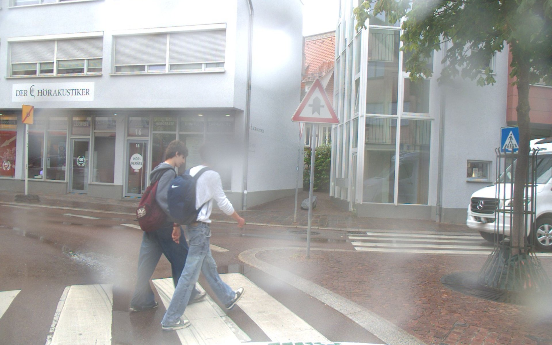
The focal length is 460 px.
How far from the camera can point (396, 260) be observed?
8.04m

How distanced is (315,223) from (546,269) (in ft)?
26.6

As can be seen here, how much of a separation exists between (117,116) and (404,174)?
1192cm

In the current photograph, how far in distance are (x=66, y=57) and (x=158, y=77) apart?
14.3ft

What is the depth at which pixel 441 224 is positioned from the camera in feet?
50.4

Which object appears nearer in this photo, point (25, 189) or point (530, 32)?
point (530, 32)

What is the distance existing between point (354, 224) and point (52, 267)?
10931mm

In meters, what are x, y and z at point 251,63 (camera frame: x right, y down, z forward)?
(-1.05, -3.62, 16.70)

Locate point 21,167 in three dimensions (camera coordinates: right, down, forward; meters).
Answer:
(-11.07, -0.11, 19.85)

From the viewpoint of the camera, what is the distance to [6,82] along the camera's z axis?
1884cm

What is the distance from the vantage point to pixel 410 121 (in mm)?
19168

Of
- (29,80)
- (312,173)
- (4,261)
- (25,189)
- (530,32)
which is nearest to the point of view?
(530,32)

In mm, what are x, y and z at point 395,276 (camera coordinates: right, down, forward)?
(1693, 1506, 6858)

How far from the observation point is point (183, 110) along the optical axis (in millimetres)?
17033

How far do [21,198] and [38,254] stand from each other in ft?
31.3

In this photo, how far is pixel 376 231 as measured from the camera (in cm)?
1305

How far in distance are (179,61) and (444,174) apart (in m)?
9.93

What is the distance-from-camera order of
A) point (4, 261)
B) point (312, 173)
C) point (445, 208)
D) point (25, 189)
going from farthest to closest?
point (312, 173) > point (25, 189) > point (445, 208) > point (4, 261)

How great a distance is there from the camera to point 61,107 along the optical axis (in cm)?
1795

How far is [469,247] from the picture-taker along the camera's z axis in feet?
33.3

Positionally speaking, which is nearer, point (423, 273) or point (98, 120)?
point (423, 273)

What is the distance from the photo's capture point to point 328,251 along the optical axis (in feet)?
28.5

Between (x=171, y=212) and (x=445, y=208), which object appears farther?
(x=445, y=208)
